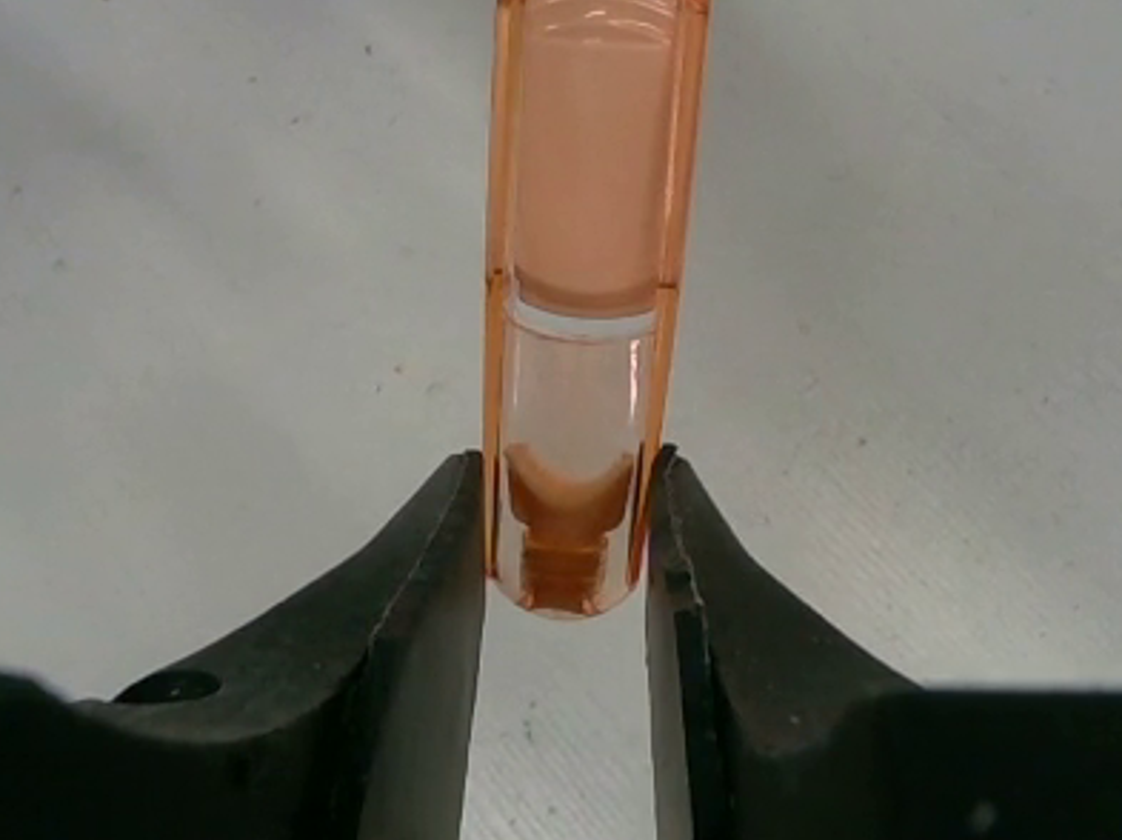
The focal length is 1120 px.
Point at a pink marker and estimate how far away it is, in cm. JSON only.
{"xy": [600, 4], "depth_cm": 13.0}
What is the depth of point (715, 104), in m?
0.38
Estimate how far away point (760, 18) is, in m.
0.39
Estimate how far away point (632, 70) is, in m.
0.13
